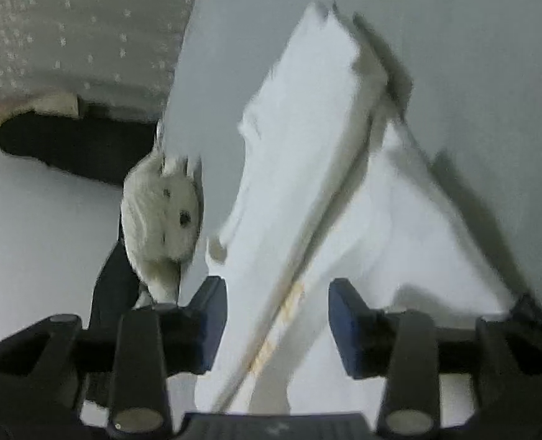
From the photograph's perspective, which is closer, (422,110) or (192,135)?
(422,110)

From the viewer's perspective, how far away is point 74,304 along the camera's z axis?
208.4cm

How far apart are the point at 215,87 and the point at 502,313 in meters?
0.621

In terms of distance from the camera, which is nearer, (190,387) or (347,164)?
(347,164)

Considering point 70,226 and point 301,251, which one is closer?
point 301,251

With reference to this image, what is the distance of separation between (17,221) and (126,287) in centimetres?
156.3

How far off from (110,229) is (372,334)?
2486mm

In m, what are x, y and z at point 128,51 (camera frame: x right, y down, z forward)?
(-0.768, -0.895, 2.291)

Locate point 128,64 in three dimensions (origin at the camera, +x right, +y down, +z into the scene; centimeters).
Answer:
(-78.3, -83.8, 234.4)

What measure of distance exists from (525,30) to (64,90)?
267.9cm

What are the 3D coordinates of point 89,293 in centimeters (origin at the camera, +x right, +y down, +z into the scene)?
(-89.1, 37.5, 215.6)

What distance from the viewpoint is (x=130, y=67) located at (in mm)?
2361

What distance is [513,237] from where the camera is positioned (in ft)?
0.417

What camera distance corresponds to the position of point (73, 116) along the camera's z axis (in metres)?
2.400

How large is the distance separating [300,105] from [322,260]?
0.325 feet

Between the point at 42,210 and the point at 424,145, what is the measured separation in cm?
253.4

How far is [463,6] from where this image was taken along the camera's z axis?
15.6 cm

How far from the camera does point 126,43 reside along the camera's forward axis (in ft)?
7.389

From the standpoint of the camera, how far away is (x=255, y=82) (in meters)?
0.450

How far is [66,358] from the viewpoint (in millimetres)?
76

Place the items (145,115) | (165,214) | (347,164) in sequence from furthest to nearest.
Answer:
(145,115) → (165,214) → (347,164)

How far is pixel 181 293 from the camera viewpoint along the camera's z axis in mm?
694

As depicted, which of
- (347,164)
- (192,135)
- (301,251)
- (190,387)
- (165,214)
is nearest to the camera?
(347,164)
